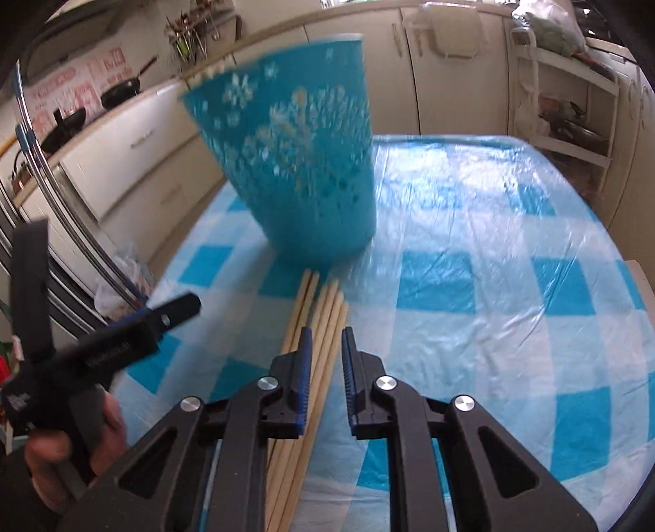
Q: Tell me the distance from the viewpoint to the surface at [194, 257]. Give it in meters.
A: Estimated at 0.257 meters.
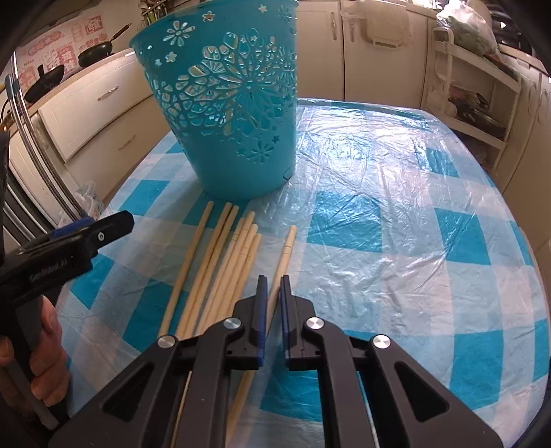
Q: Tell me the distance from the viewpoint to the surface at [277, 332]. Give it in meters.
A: Estimated at 0.111 meters.
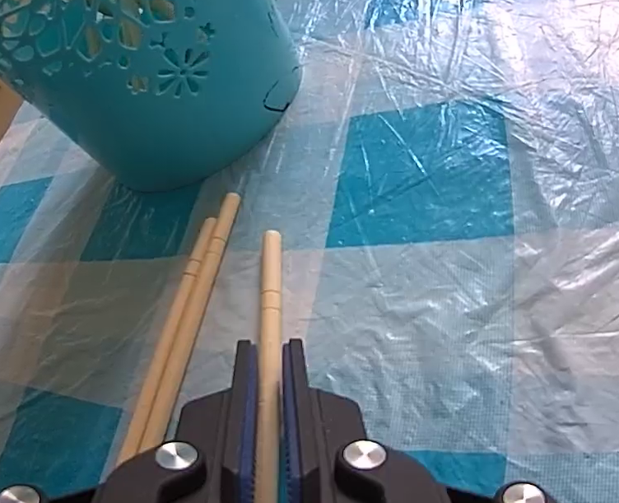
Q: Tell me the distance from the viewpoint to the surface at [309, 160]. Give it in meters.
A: Estimated at 0.172 meters.
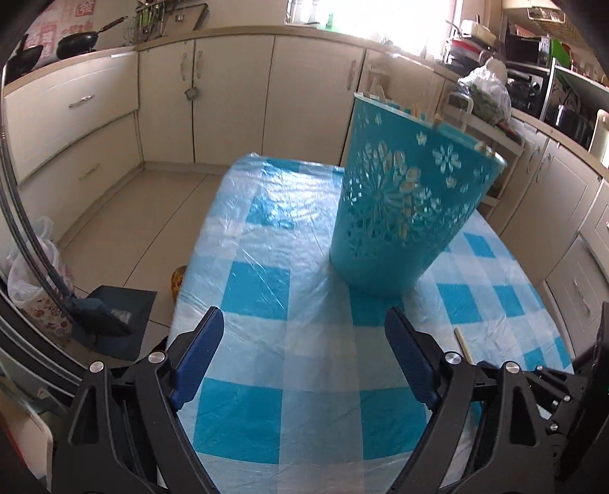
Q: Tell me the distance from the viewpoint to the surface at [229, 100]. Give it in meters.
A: Estimated at 0.856 meters.
